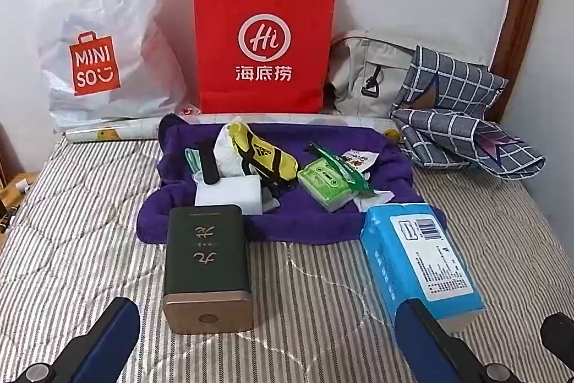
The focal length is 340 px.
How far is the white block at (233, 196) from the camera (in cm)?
41.8
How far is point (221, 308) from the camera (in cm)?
28.8
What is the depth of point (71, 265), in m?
0.36
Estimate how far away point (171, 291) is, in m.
0.28
